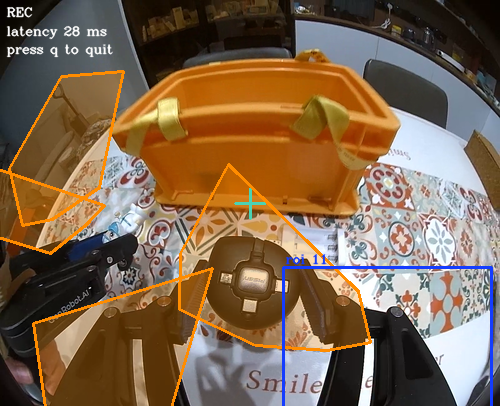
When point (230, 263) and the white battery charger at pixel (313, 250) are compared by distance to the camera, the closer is point (230, 263).
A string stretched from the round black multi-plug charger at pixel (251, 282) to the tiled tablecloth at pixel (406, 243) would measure 9 in.
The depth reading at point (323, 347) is 6 in.
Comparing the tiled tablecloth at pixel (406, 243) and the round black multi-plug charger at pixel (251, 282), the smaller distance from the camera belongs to the round black multi-plug charger.
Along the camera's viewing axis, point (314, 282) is 3 in out.
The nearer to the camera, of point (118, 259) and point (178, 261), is point (118, 259).
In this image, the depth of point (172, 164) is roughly 8 in.
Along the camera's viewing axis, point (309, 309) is 3 in out.
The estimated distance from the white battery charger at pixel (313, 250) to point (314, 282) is 5 in.
